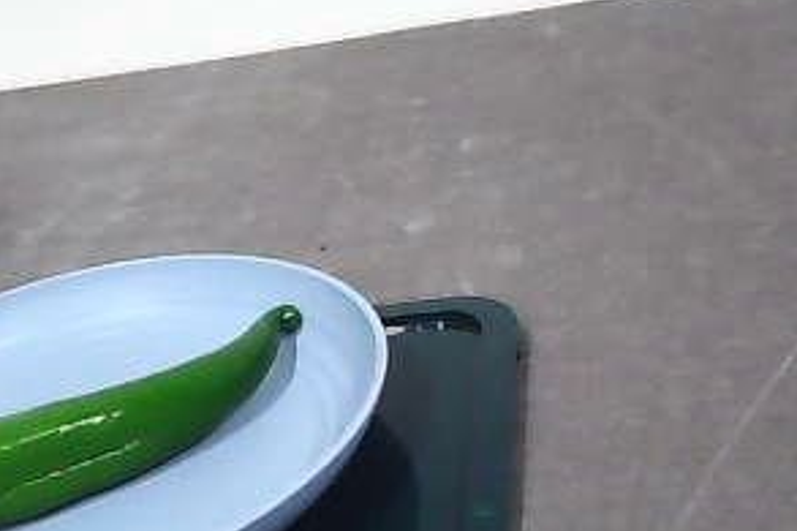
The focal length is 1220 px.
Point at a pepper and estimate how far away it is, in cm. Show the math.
Pixel: (42, 450)
Edges: (31, 410), (65, 507)
Size in the image = sqrt((65 - 31)^2 + (507 - 410)^2) = 103 px
Real size: about 3.0 cm
Distance = focal length * real size / size in the image = 1220 * 3.0 / 103 = 35.5 cm
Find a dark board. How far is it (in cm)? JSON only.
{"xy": [450, 477], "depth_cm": 35.0}
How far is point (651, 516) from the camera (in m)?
0.323
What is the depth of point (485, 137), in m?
0.561
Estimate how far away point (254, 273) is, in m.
0.426
